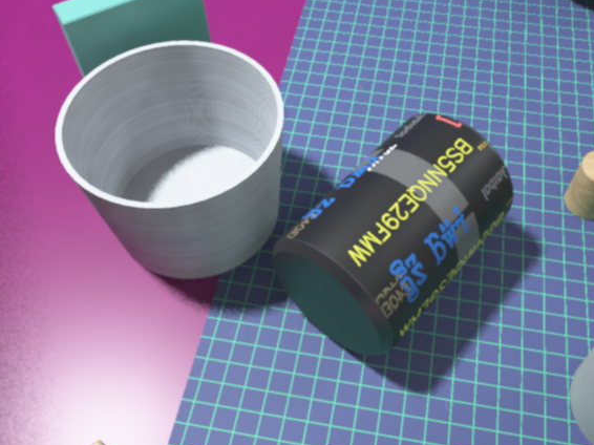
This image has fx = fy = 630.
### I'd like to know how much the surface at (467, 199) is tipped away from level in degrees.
41

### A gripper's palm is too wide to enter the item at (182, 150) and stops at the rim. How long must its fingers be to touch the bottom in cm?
7.3

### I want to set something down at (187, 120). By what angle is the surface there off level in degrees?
84

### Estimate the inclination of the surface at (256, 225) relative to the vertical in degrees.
6

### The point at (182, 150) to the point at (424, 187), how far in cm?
17.2

